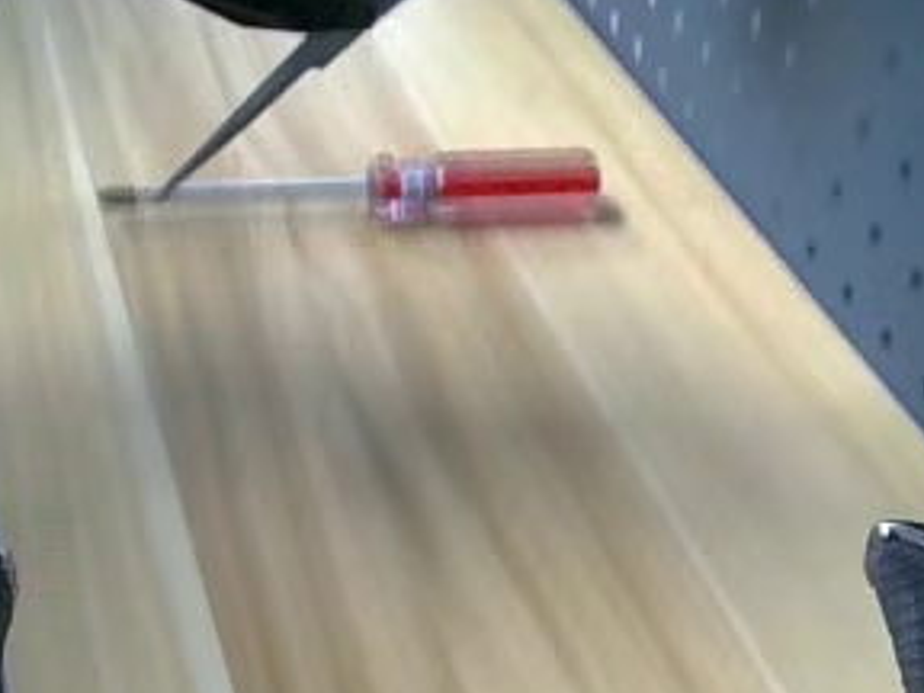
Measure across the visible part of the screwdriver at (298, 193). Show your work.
Actual size ≈ 18.3 cm
Endpoints: (101, 199), (601, 185)
Apparent size = √((601 − 101)² + (199 − 185)²) = 500 px
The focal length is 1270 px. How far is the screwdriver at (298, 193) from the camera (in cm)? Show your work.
Distance from the camera = focal length × actual size ÷ apparent size = 1270 × 18.3 ÷ 500 = 46.5 cm
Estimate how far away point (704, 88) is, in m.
0.497
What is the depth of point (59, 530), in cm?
34.5
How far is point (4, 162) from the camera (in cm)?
45.8
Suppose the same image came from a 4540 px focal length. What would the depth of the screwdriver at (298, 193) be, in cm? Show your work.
Distance from the camera = focal length × actual size ÷ apparent size = 4540 × 18.3 ÷ 500 = 166.2 cm
